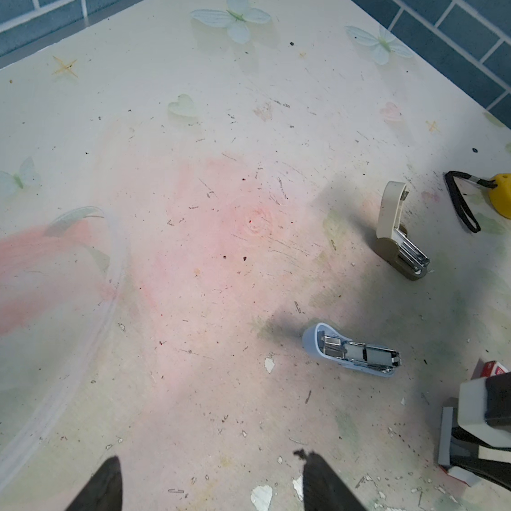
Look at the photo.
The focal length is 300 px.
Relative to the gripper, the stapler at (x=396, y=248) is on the right.
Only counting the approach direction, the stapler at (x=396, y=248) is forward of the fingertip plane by 25 cm.
